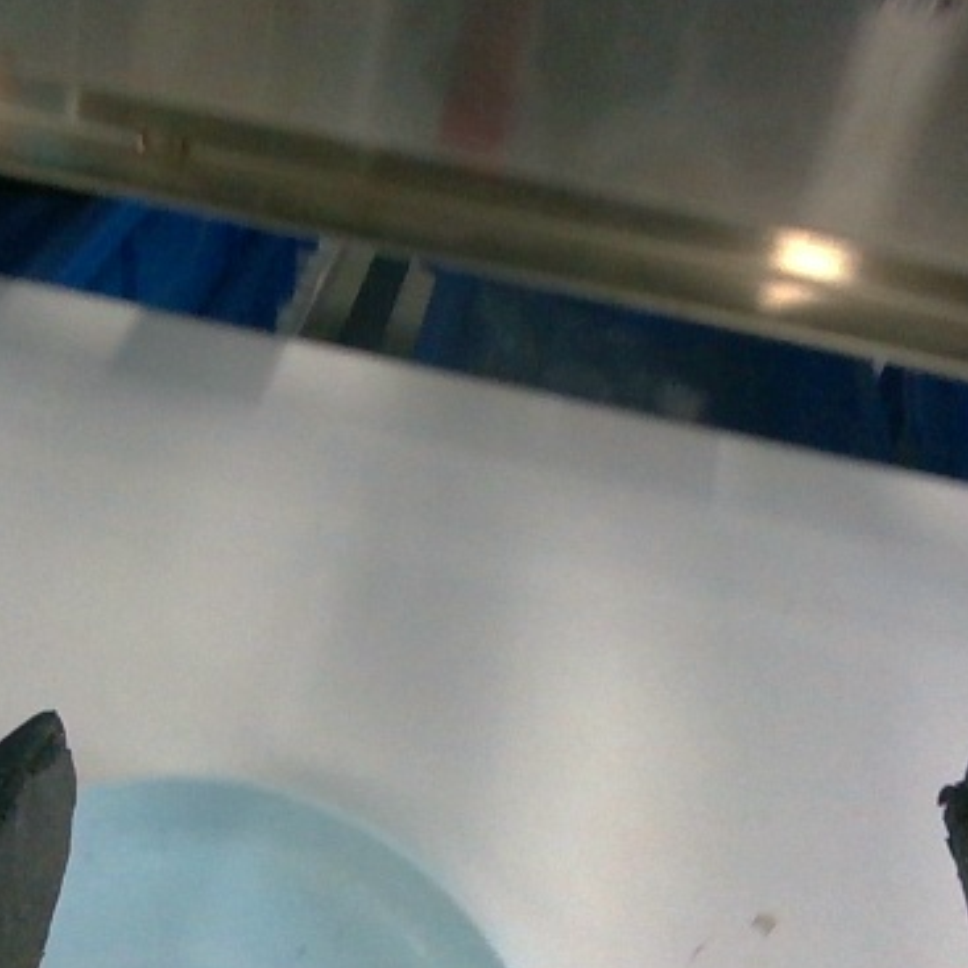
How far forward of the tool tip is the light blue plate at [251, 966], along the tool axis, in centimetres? 8.7 centimetres.
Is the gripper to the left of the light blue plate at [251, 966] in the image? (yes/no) No.
